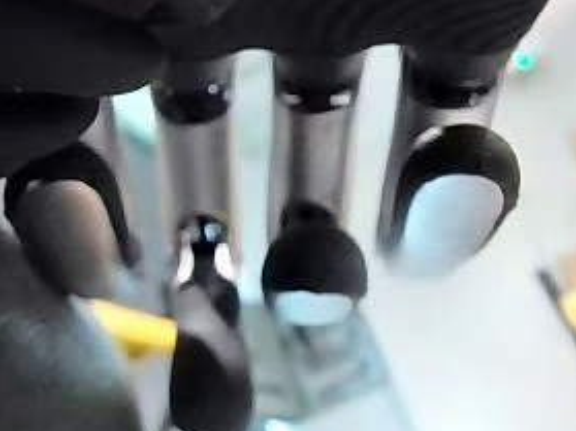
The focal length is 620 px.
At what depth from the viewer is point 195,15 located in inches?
2.68

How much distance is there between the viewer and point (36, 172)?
82mm

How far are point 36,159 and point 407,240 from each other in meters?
0.067

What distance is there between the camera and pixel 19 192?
0.271 ft

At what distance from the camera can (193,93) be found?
107 mm

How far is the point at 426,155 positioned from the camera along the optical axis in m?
0.110

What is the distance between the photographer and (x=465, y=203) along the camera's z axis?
4.38 inches

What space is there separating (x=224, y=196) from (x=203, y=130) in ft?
0.053

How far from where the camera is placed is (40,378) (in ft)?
0.345

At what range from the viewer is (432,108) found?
0.107m

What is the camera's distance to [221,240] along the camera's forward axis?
0.127 m

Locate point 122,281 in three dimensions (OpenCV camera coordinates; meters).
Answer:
(-0.027, 0.011, 0.100)

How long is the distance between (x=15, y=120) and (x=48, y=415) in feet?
0.192

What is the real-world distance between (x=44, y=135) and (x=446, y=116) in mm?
65

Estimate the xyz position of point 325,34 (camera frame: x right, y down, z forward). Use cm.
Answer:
(0.4, -2.3, 8.5)

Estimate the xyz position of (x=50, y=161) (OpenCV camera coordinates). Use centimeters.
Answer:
(-3.2, -0.7, 8.3)
